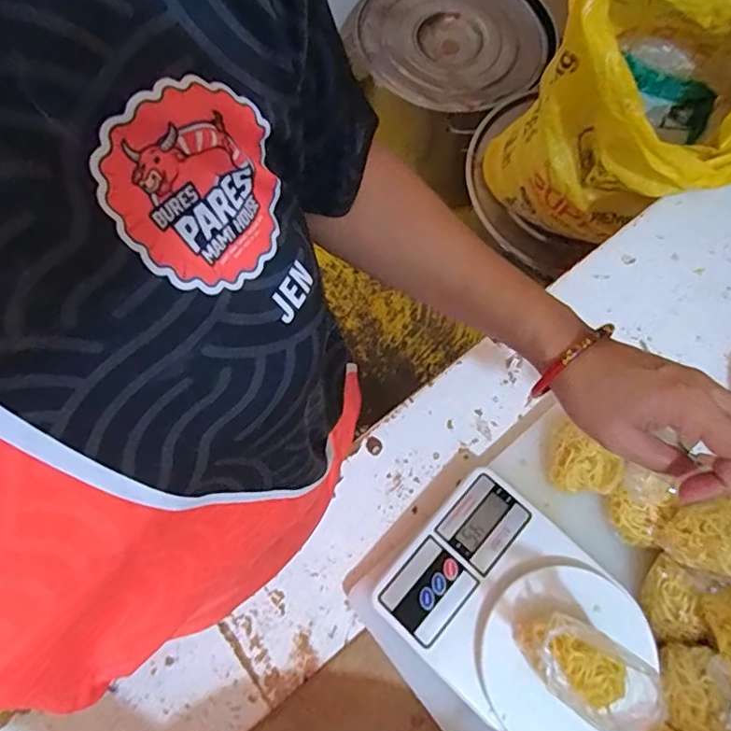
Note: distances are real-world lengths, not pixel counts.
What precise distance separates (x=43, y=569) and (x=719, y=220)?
714 mm

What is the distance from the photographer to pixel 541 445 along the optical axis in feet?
1.740

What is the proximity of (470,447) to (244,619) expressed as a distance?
0.257m

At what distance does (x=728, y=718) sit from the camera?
1.340 ft

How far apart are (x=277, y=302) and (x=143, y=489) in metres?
0.087

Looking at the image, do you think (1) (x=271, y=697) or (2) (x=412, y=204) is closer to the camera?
(2) (x=412, y=204)

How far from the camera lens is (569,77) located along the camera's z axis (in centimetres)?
62.4

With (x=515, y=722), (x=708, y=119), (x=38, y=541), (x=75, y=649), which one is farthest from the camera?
(x=708, y=119)

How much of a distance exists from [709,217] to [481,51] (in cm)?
77.4

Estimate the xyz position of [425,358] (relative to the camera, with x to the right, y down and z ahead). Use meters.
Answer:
(0.150, -0.019, 1.386)

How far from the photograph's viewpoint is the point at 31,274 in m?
0.155

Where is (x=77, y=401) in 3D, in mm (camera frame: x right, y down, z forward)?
(-93, 11, 184)

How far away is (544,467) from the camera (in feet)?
1.720

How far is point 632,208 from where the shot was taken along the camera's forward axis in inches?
29.33

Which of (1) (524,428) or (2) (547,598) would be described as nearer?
(2) (547,598)

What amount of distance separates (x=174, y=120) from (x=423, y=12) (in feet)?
4.205

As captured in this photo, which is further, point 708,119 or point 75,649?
point 708,119

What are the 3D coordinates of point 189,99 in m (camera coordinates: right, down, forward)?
(-0.054, -0.083, 0.170)

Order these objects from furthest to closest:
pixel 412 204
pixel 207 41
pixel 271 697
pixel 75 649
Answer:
pixel 271 697 → pixel 412 204 → pixel 75 649 → pixel 207 41

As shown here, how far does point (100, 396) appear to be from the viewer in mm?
188

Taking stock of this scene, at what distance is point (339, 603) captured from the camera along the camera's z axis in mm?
515

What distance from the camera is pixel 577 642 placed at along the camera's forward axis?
1.330ft

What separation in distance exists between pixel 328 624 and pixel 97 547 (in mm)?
343
